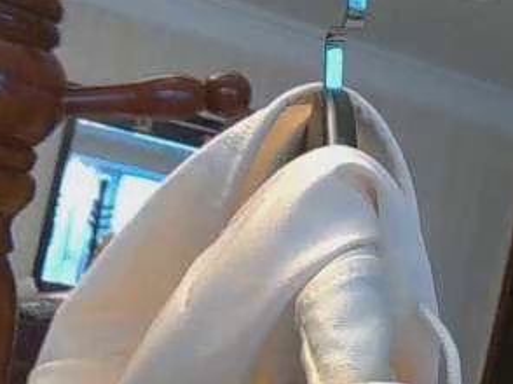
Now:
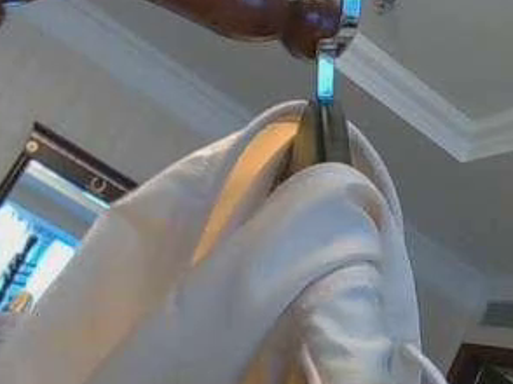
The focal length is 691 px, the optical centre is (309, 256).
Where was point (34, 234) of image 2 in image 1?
[103, 177]
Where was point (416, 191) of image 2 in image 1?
[443, 35]
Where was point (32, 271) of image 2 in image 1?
[112, 213]
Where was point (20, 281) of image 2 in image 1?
[105, 225]
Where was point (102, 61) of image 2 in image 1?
[109, 2]
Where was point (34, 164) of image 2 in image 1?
[80, 122]
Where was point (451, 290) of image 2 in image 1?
[504, 121]
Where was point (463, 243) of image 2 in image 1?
[504, 72]
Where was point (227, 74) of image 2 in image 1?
out of view
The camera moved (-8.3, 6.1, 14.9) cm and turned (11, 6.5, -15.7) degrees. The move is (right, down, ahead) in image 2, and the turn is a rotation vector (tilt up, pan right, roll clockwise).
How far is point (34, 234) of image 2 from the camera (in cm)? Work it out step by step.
In image 1: (103, 177)
Lens distortion: small
Without the rotation = (103, 177) rotated by (-11, -6.5, 15.7) degrees = (30, 243)
Parallax in y = 243 - 234 = 9 px, too small to triangulate
Depth ~ 302.9 cm
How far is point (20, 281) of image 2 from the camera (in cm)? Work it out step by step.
In image 1: (105, 225)
Lens distortion: small
Without the rotation = (105, 225) rotated by (-11, -6.5, 15.7) degrees = (15, 290)
Parallax in y = 290 - 281 = 9 px, too small to triangulate
Depth ~ 299.8 cm
